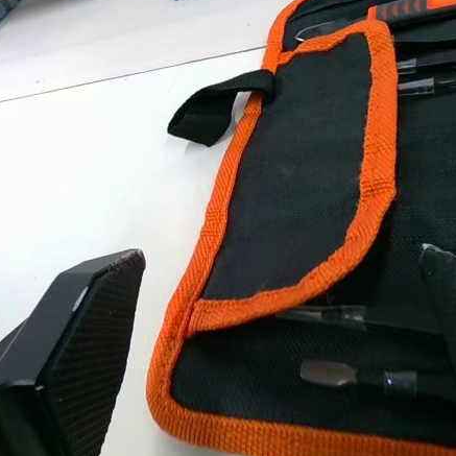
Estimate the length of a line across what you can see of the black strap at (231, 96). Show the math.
Actual size ~ 4.6 cm
Edges: (181, 137), (263, 70)
Apparent size = sqrt((263 - 181)**2 + (137 - 70)**2) = 106 px
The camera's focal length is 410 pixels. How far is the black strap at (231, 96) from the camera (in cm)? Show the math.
Depth = focal length * actual size / apparent size = 410 * 4.6 / 106 = 17.8 cm
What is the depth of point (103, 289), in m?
0.075
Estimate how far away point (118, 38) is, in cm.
30.5
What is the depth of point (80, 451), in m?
0.066
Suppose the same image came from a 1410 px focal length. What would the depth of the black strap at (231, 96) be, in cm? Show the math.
Depth = focal length * actual size / apparent size = 1410 * 4.6 / 106 = 61.2 cm
